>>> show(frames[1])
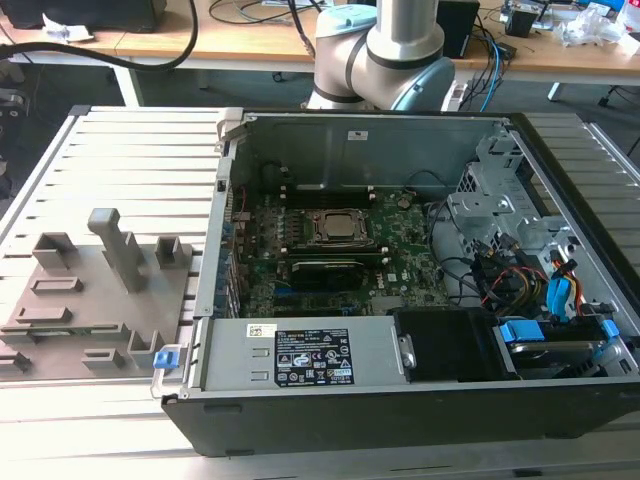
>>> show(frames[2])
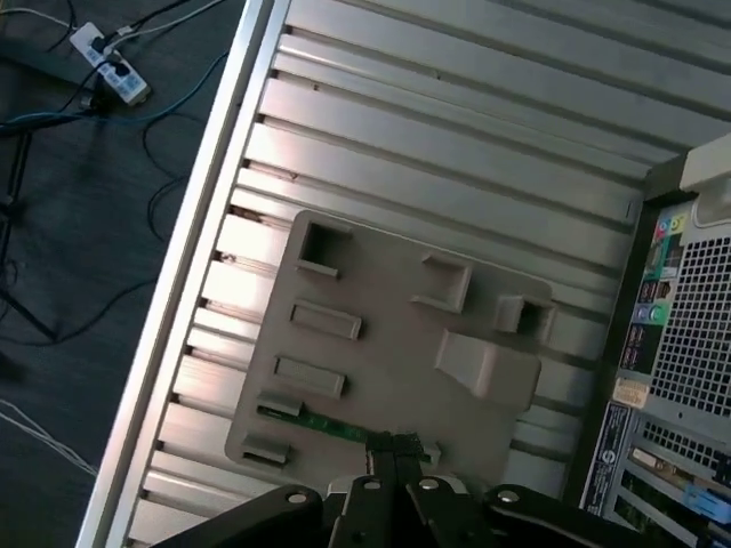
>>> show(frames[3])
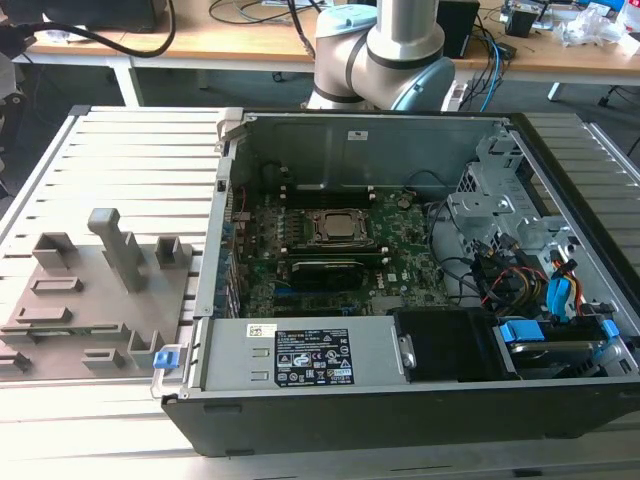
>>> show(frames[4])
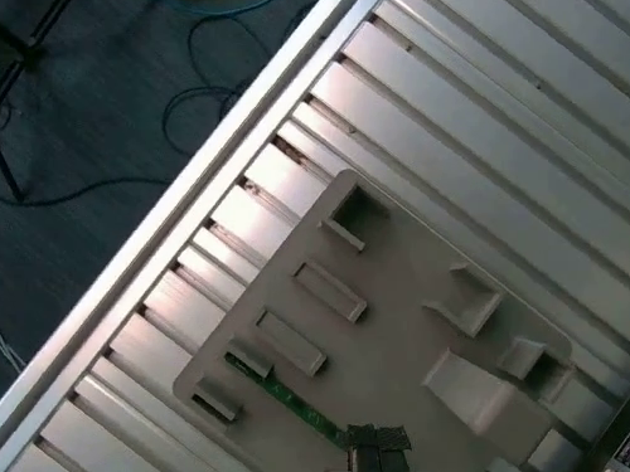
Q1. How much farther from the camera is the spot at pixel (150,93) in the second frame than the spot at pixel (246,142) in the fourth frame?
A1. 0.820 meters

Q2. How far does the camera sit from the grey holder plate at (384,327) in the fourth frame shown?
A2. About 0.356 meters

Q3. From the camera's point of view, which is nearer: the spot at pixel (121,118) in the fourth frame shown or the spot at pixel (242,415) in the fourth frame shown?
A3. The spot at pixel (242,415) in the fourth frame shown

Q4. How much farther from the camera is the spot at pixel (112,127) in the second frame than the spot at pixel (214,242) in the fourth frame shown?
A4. 0.817 meters

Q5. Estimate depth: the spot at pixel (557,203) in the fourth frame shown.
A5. About 0.367 meters

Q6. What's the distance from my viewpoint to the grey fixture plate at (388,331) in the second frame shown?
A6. About 0.361 meters

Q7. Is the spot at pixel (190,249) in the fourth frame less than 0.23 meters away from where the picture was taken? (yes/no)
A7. No

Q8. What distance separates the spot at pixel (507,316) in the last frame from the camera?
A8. About 0.355 meters

